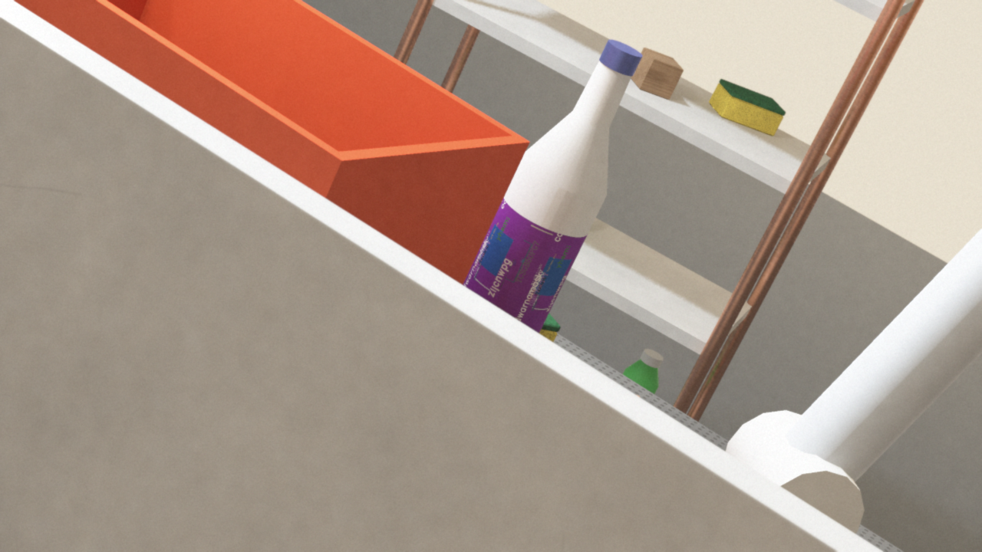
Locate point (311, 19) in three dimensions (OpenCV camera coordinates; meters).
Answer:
(-0.144, -0.205, 1.479)

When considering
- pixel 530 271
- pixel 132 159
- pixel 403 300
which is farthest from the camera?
pixel 530 271

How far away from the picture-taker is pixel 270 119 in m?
1.205

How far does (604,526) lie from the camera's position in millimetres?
588

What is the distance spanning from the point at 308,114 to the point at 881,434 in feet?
1.736

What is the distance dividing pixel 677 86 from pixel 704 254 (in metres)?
2.063

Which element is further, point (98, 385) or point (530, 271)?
point (530, 271)

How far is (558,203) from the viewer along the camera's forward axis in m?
1.463

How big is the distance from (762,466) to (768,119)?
4.169 feet

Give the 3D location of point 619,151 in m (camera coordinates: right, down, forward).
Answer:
(0.355, -0.345, 5.106)

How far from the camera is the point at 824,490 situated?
125.9cm

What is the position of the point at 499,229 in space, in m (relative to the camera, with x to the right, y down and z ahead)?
(0.007, -0.037, 1.489)

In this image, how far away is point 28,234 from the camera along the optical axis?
0.674 meters

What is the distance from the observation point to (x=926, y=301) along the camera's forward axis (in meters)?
1.254

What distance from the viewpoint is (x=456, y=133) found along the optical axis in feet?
4.678

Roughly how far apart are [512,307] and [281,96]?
255mm

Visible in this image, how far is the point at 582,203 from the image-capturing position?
57.76 inches

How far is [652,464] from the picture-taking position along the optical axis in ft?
1.896

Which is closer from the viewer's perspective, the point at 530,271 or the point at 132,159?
the point at 132,159

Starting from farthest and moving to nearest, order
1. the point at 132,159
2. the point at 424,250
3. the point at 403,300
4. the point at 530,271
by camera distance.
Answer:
the point at 530,271
the point at 424,250
the point at 132,159
the point at 403,300

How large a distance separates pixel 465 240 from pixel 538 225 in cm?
8.6

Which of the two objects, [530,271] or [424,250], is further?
[530,271]

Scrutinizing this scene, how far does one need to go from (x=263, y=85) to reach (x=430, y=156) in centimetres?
27.8
